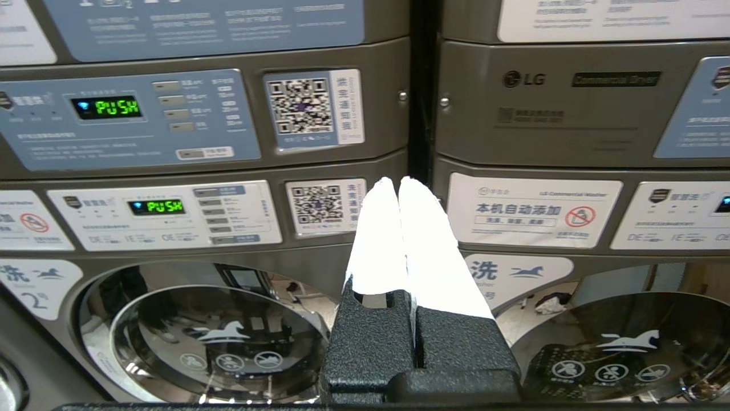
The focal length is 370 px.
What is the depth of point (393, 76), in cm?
40.5
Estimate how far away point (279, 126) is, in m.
0.423
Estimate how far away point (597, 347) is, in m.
0.657
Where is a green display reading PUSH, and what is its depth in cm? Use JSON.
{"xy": [116, 107], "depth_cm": 39.9}
